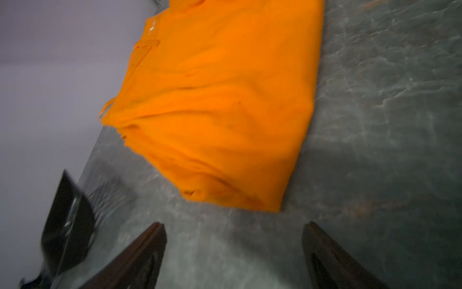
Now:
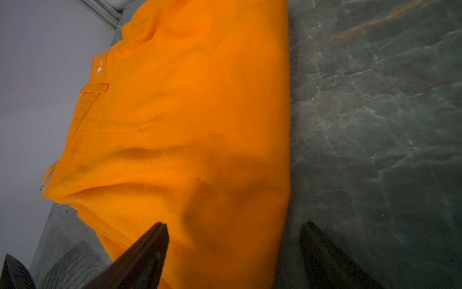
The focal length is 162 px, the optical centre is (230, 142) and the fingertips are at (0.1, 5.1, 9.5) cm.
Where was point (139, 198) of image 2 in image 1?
[189, 119]
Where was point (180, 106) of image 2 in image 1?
[225, 56]
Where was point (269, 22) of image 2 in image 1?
out of view
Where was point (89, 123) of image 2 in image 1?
[143, 69]
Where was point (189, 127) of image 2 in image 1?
[232, 69]
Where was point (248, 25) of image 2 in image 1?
out of view
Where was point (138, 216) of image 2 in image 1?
[187, 133]
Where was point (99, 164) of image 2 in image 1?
[153, 98]
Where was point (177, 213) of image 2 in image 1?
[221, 128]
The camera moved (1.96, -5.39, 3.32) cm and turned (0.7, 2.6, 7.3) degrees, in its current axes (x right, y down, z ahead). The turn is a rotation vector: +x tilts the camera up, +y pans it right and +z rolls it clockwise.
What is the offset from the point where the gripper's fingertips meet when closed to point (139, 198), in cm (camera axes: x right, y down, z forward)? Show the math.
Same point in image 1: (189, 119)
Lens distortion: small, but non-square pixels can throw off triangulation
Depth ~ 12.6 cm
Right of the camera ~ -7.0 cm
Down from the camera ~ 4.0 cm
From the fingertips = (right, down, depth) - fingertips = (-7.0, 4.0, 12.6) - (0.1, 5.1, 9.5) = (-7.1, -1.1, 3.1) cm
Is that point where the fingertips would close? no
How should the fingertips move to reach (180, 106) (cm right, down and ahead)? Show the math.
Same point in image 1: (225, 56)
Lens distortion: small, but non-square pixels can throw off triangulation
Depth ~ 14.5 cm
Right of the camera ~ -4.5 cm
Down from the camera ~ -3.0 cm
From the fingertips = (right, down, depth) - fingertips = (-4.5, -3.0, 14.5) - (0.1, 5.1, 9.5) = (-4.6, -8.1, 5.0) cm
Is that point where the fingertips would close? no
